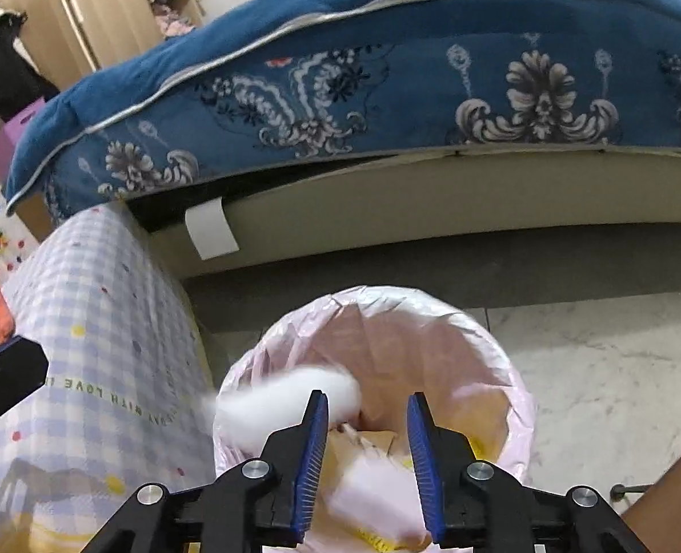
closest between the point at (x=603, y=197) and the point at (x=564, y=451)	point at (x=564, y=451)
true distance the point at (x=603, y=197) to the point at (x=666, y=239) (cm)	36.0
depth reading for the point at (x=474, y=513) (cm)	5.9
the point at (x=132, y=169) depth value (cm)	48.3
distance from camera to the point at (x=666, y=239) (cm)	56.9
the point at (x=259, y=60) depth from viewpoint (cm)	35.5
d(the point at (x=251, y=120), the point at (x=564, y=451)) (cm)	63.2
